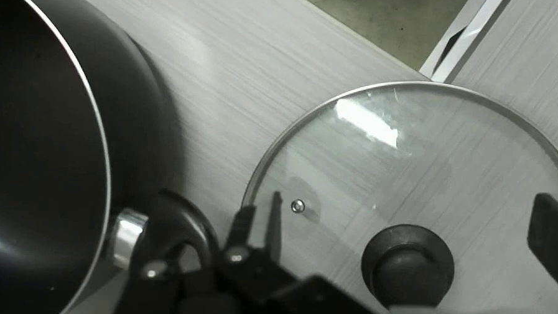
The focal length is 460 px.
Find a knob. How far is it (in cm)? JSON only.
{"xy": [410, 268], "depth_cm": 27.4}
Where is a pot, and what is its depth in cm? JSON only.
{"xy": [12, 138], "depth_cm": 36.4}
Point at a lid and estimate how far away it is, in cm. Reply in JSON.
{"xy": [441, 157], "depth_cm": 31.3}
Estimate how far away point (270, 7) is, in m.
0.314
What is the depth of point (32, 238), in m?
0.369
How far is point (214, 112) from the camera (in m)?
0.334
